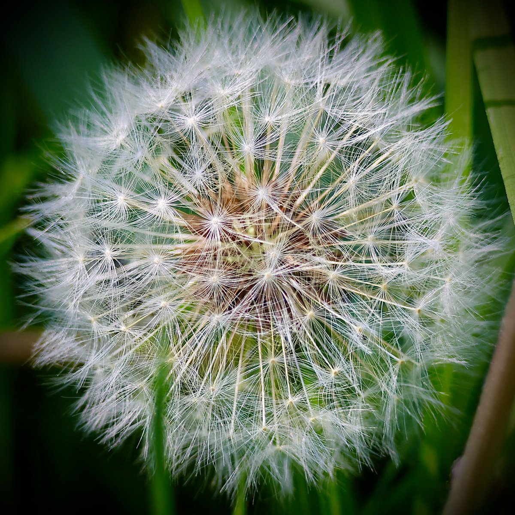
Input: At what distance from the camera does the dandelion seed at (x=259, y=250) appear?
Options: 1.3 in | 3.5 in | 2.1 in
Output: 2.1 in
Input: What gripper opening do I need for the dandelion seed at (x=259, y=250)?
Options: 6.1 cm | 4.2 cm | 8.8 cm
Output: 4.2 cm
